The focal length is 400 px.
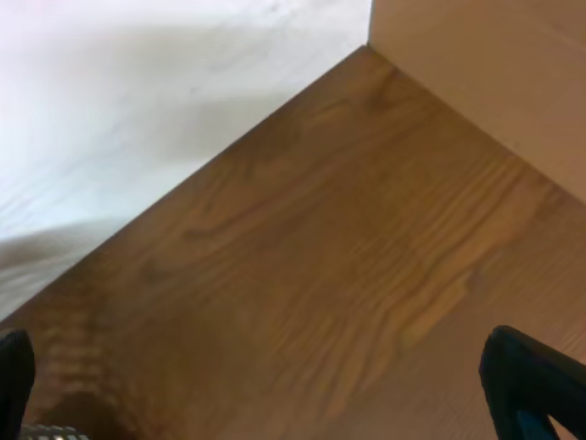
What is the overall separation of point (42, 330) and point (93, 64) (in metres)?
0.355

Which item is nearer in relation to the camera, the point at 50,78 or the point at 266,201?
the point at 50,78

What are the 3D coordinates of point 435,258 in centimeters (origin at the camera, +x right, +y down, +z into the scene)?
(16.7, 4.6, 48.2)

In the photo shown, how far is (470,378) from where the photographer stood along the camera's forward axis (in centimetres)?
43.4

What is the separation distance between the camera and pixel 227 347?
463 millimetres

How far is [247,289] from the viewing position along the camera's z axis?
19.15 inches

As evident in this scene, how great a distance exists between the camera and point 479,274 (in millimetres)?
472

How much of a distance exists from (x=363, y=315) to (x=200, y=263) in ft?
0.690

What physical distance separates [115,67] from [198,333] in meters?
0.306

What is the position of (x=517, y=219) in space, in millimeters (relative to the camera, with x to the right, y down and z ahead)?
(267, -1, 491)

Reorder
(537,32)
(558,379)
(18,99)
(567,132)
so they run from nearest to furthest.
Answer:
1. (558,379)
2. (18,99)
3. (537,32)
4. (567,132)

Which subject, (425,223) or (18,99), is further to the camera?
(425,223)

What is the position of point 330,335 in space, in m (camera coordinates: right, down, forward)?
(0.042, 0.132, 0.459)

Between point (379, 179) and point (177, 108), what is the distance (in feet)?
0.875

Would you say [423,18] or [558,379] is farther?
[423,18]

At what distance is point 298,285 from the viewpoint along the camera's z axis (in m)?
0.483

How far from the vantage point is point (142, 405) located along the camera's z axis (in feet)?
1.469

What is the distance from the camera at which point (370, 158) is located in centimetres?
53.7

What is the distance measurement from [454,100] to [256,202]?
0.296 metres

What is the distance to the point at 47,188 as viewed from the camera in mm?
399

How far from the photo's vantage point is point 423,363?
44.2 cm

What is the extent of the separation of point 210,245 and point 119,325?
0.153 meters

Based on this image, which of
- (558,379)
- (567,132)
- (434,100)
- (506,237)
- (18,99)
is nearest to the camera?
(558,379)
